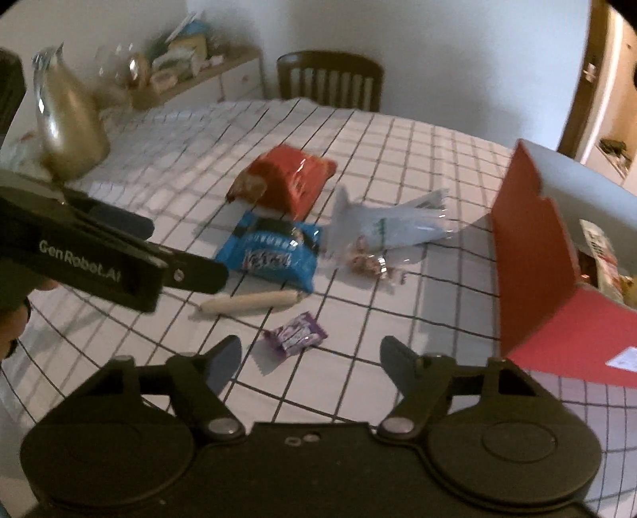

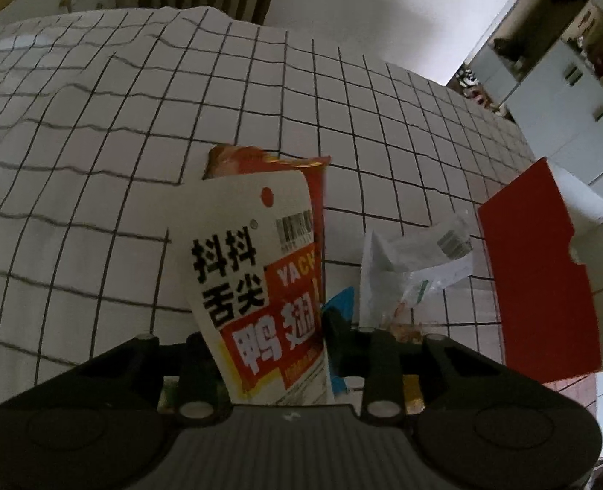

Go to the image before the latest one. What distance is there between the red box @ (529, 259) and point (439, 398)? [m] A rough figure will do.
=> 0.19 m
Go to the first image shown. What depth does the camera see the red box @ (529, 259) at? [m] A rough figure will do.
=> 0.19 m
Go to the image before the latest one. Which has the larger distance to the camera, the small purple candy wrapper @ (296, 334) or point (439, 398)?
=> the small purple candy wrapper @ (296, 334)
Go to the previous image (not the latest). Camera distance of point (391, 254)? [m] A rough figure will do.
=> 0.28 m
